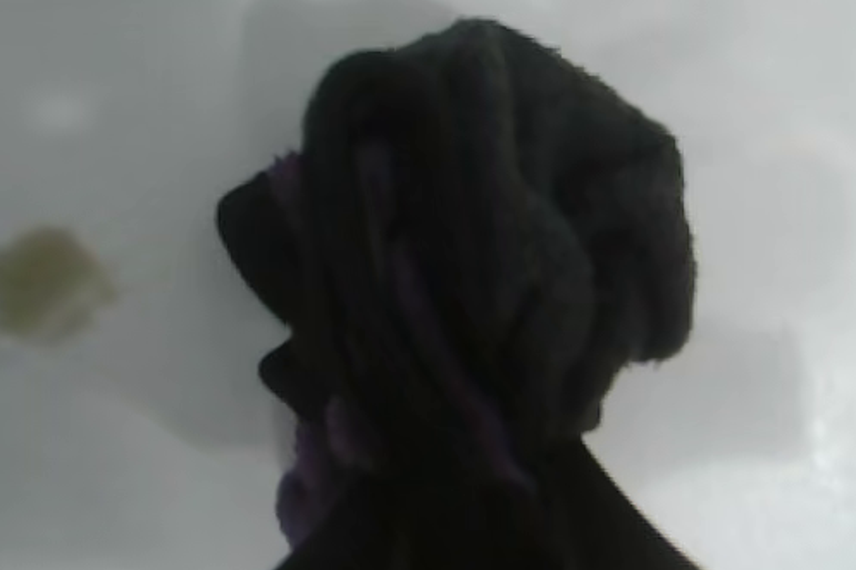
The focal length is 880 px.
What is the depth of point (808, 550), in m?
0.15
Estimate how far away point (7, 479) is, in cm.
14.5
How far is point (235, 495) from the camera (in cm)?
14.6
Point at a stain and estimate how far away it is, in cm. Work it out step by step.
Position in the image: (47, 286)
Edges: (17, 239), (70, 336)
Size in pixels = √((70 - 17)² + (336 - 239)²) = 111 px
Real size ≈ 1.8 cm
Distance = focal length · real size / size in pixels = 880 · 1.8 / 111 = 14.3 cm
